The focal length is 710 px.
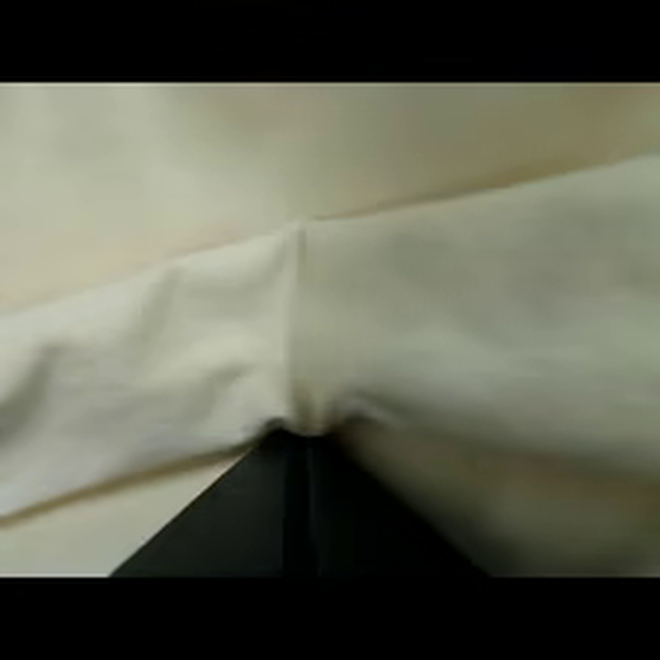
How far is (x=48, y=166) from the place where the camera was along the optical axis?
6.35 inches

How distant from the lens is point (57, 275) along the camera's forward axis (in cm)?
16.7

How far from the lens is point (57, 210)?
164 mm

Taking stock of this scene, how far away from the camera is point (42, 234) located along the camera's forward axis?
164mm

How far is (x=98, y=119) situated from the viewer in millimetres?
164

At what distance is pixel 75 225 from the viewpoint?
166 millimetres

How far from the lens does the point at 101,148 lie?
0.544 ft
